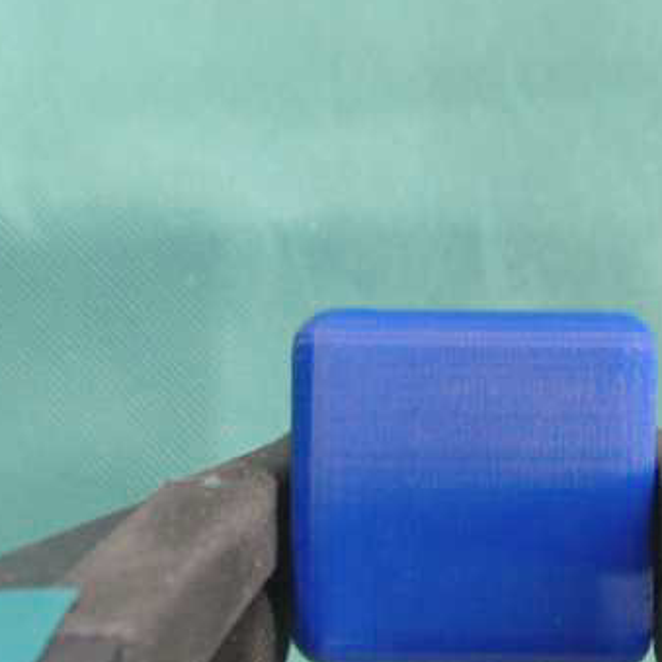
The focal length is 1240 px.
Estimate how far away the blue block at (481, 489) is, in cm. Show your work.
True span ~ 3.9 cm
Endpoints: (293, 489), (653, 489)
Span in the image = 653 - 293 = 360 px
Depth = focal length * true span / span in the image = 1240 * 3.9 / 360 = 13.4 cm
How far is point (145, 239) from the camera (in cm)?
26.0
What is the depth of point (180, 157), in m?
0.261
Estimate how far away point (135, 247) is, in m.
0.260
